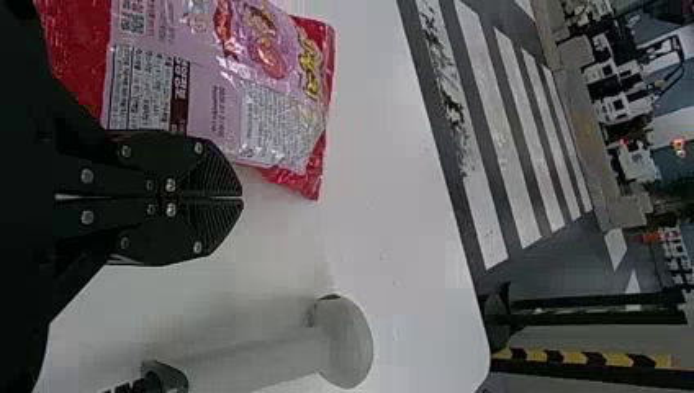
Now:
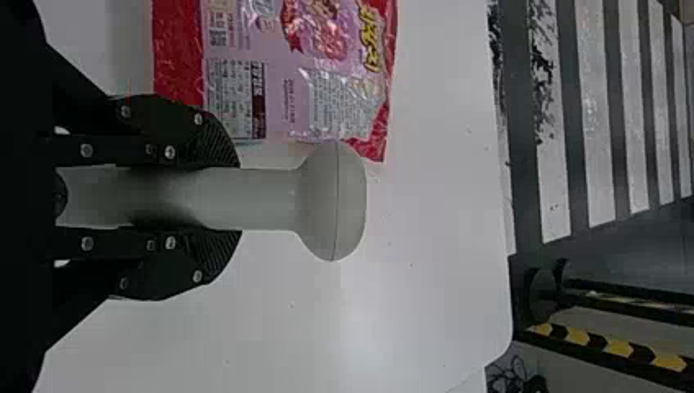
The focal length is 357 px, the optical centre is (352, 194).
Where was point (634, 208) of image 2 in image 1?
[553, 226]
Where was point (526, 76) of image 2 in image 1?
[442, 117]
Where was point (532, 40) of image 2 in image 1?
[441, 86]
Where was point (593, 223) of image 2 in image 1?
[524, 244]
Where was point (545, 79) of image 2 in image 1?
[458, 119]
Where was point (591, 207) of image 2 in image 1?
[519, 229]
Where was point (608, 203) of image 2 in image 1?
[532, 224]
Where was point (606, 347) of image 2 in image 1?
[563, 360]
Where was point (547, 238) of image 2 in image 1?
[488, 264]
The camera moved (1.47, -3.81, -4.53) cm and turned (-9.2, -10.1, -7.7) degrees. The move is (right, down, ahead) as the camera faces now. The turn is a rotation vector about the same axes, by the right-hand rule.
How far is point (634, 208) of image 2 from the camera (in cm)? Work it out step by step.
Same point in image 1: (553, 226)
Lens distortion: small
Without the rotation = (553, 226) rotated by (9.2, 10.1, 7.7) degrees = (641, 203)
Parallax in x = 641 − 634 = 7 px, too small to triangulate
Depth ≈ 325.0 cm
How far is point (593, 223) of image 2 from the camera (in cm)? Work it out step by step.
Same point in image 1: (524, 244)
Lens distortion: small
Without the rotation = (524, 244) rotated by (9.2, 10.1, 7.7) degrees = (600, 218)
Parallax in x = 600 − 593 = 7 px, too small to triangulate
Depth ≈ 267.3 cm
